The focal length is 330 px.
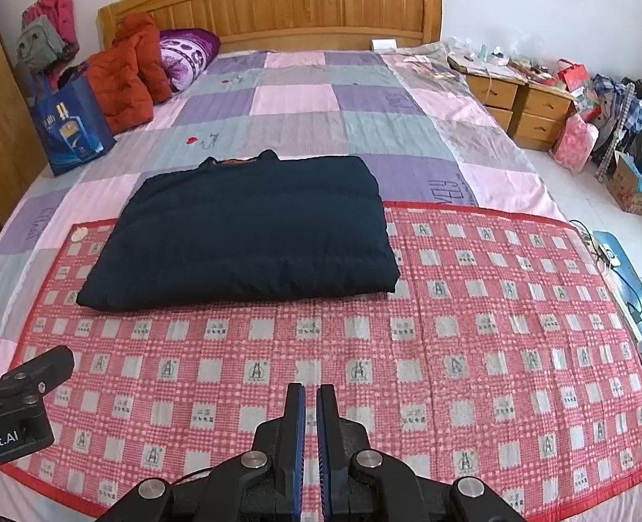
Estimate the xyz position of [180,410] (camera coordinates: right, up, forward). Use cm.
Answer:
(-22.0, -22.5, 43.8)

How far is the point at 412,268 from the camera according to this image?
2.041ft

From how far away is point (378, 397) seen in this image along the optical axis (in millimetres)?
458

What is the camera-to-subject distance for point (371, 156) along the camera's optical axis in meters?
0.887

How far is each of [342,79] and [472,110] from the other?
57.0 centimetres

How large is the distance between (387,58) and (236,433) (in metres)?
1.859

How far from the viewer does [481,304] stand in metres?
0.566

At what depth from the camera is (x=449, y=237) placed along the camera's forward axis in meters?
0.680

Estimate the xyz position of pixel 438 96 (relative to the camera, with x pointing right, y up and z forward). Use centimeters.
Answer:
(49.9, 72.4, 123.3)

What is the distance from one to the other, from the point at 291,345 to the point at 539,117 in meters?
2.190

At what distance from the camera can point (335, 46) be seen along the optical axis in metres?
1.655

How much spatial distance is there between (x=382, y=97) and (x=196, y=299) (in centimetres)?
106.5

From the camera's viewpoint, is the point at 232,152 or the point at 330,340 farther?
the point at 232,152

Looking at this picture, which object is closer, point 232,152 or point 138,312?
point 138,312

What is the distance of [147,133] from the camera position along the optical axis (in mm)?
1079

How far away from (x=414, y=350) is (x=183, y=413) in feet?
1.257

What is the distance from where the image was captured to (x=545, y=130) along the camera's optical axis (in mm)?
1755

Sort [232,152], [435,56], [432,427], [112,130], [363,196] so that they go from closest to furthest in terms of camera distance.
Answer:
[432,427], [363,196], [232,152], [112,130], [435,56]

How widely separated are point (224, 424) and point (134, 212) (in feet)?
1.709

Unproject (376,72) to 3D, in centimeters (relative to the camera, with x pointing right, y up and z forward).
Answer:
(26.5, 92.6, 139.8)

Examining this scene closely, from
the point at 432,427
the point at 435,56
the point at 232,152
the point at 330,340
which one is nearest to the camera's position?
the point at 432,427

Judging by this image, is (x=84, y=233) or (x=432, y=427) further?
(x=84, y=233)

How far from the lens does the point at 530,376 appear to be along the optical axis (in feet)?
1.534
